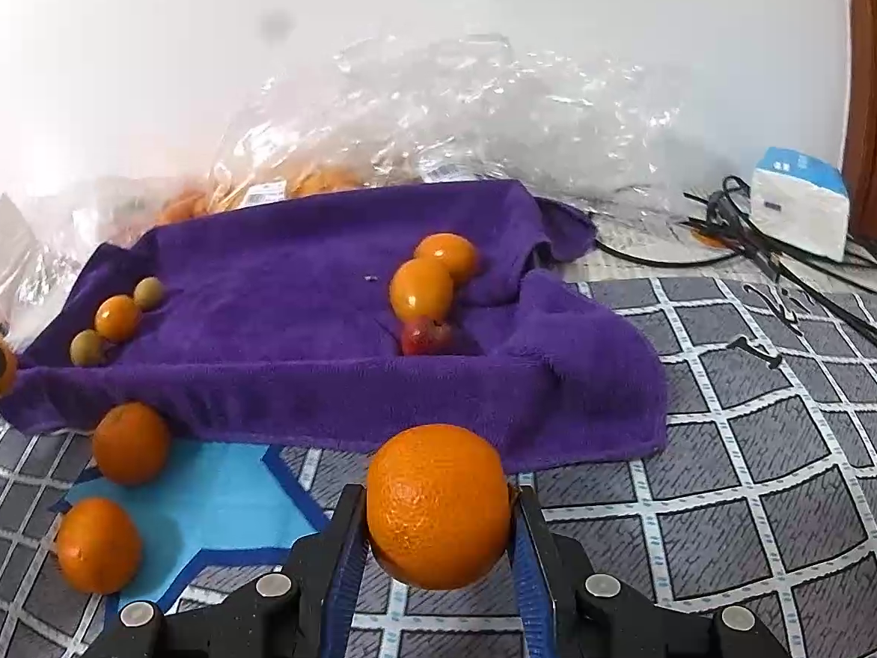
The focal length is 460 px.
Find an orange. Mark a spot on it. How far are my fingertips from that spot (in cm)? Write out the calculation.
Where the fingertips would meet: at (441, 507), depth ≈ 12.9 cm
Orange: at (438, 504), depth ≈ 10.1 cm
Forward = object depth − fingertip depth = 10.1 − 12.9 = -2.8 cm
Right of the fingertips ≈ -0.1 cm
Down from the fingertips ≈ -0.9 cm
Straight-line distance = √(forward² + right² + down²) = √((-2.8)² + (-0.1)² + (-0.9)²) = 2.9 cm
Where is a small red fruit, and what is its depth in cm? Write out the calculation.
Pixel: (422, 335)
Edge pixels: (400, 336), (453, 336)
Size in pixels = 453 − 400 = 53 px
Real size ≈ 2.3 cm
Depth = focal length × real size / size in pixels = 460 × 2.3 / 53 = 20.0 cm
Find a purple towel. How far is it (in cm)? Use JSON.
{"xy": [272, 339], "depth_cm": 24.2}
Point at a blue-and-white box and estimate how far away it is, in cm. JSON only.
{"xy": [801, 197], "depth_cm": 25.2}
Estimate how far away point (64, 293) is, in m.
0.338
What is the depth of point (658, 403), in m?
0.165
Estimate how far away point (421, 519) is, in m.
0.099
